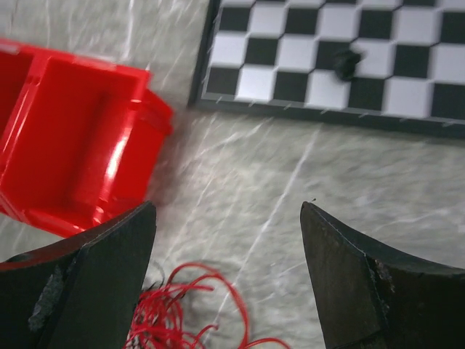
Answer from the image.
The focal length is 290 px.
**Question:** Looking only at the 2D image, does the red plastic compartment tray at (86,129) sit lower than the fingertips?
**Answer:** No.

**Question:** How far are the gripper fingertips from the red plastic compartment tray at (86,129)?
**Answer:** Approximately 10.4 inches.

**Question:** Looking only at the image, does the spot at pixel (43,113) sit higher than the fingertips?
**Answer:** Yes.

